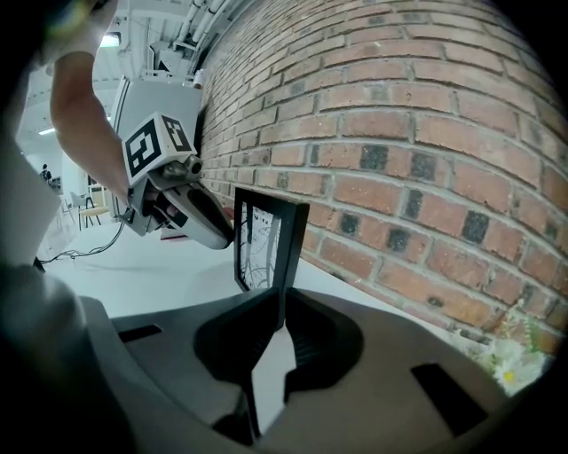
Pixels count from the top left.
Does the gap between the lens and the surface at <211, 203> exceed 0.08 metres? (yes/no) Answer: Yes.
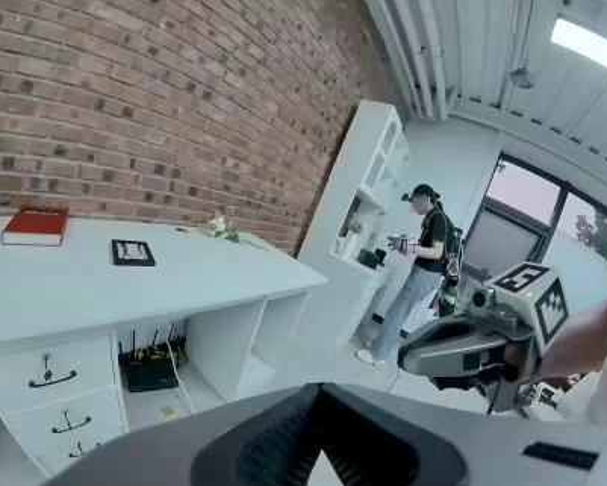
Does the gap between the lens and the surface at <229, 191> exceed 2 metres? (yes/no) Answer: No.
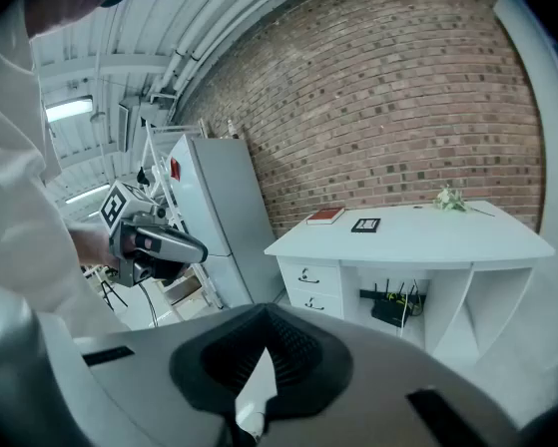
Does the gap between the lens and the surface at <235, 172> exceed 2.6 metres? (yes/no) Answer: No.
